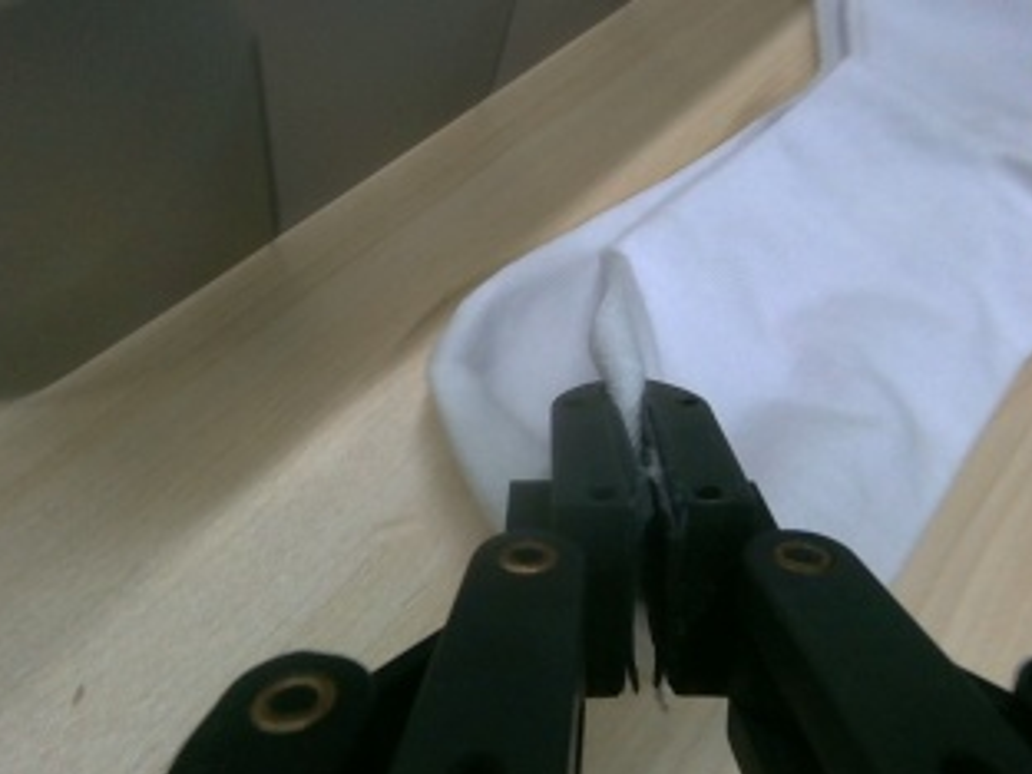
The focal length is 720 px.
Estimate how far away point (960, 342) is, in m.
0.170
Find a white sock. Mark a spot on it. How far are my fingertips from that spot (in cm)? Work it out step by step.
Where the fingertips would meet: pixel (617, 444), depth ≈ 11.4 cm
White sock: pixel (835, 282), depth ≈ 16.7 cm
Forward = object depth - fingertip depth = 16.7 - 11.4 = 5.3 cm
Right of the fingertips ≈ 5.5 cm
Down from the fingertips ≈ -3.4 cm
Distance = sqrt(forward^2 + right^2 + down^2) = sqrt(5.3^2 + 5.5^2 + (-3.4)^2) = 8.4 cm
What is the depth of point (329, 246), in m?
0.140
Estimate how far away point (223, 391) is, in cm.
12.4
